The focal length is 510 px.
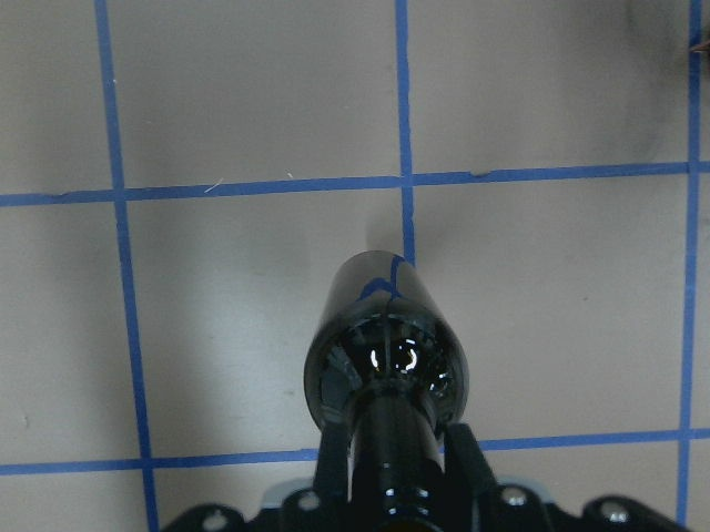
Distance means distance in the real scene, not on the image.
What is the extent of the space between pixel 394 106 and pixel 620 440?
1.172 ft

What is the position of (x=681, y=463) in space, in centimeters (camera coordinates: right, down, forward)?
(29.2, 18.4, 46.4)

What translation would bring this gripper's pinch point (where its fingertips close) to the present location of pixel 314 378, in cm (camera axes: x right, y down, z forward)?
(-3.0, -1.3, 4.9)

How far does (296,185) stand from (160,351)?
187 mm

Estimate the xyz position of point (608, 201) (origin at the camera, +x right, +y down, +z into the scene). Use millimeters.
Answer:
(209, -52, 434)

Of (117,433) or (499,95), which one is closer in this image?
(499,95)

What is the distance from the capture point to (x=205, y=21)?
412 millimetres

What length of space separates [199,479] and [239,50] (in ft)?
1.224

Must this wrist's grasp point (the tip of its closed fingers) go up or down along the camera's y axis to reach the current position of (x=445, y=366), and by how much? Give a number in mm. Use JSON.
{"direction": "up", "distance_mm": 19}

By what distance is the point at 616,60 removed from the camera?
420 millimetres

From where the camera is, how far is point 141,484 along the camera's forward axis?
0.460 metres

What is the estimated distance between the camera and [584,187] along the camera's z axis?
43.3 cm

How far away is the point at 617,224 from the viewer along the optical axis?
1.433 feet

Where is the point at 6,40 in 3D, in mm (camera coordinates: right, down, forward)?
(-288, -180, 412)

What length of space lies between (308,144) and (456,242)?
5.85 inches

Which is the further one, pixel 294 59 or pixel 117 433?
pixel 117 433

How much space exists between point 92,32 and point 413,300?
14.47 inches

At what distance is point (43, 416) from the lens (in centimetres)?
45.1

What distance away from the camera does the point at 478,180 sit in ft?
1.413

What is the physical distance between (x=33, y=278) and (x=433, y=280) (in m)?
0.341

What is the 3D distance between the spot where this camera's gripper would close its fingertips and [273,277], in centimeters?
29.5

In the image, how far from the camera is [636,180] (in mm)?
432

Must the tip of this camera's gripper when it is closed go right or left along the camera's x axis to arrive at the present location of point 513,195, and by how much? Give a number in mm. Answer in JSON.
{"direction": "right", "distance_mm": 117}

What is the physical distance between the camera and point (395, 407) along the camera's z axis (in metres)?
0.167

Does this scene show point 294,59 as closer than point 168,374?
Yes
